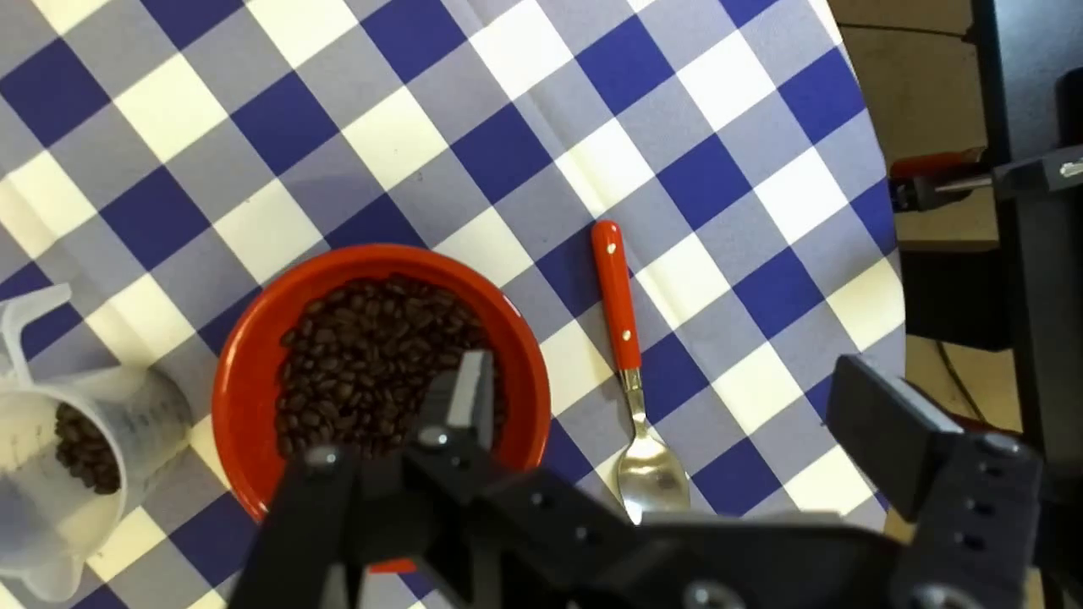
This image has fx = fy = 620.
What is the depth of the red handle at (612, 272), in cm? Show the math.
Physical span: about 8.7 cm
Edge pixels: (603, 220), (629, 369)
Apparent span = sqrt((629 - 603)^2 + (369 - 220)^2) = 151 px
Depth = focal length * physical span / apparent span = 620 * 8.7 / 151 = 35.7 cm
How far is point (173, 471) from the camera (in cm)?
34.8
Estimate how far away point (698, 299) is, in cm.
37.0
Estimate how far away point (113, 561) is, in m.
0.348
